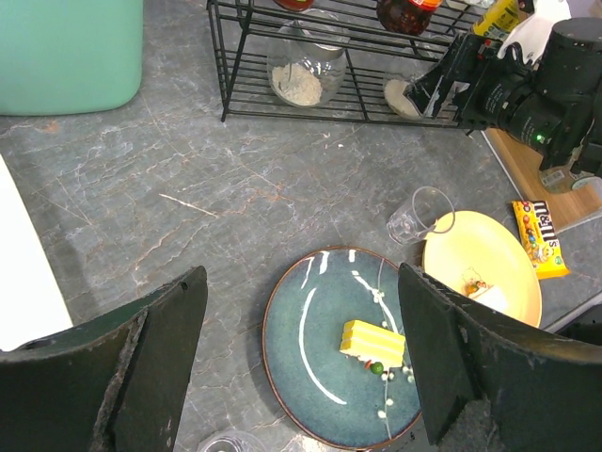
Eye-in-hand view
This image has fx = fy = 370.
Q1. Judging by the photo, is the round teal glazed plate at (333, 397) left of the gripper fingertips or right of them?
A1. Right

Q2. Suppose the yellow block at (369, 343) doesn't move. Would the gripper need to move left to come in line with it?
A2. No

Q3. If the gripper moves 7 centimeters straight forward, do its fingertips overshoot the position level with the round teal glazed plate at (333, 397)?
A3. Yes

